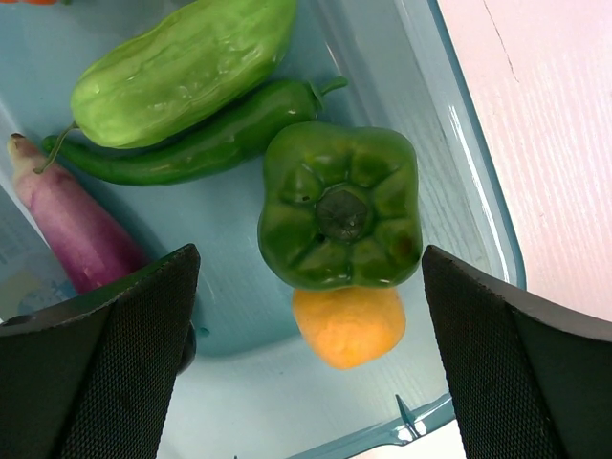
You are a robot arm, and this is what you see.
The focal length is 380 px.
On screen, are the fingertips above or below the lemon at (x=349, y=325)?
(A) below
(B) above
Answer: B
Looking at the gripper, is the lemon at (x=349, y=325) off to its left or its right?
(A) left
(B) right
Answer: B
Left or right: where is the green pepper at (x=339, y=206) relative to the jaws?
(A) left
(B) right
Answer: B
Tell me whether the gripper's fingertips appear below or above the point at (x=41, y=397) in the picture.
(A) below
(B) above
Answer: B
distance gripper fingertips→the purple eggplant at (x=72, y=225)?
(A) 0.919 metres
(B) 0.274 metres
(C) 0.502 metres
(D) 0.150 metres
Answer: D
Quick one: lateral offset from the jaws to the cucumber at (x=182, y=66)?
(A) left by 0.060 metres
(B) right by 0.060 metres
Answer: A
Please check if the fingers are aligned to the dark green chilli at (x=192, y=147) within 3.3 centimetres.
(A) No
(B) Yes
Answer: A
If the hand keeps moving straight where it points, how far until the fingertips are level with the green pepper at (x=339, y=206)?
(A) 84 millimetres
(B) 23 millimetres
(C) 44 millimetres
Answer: B
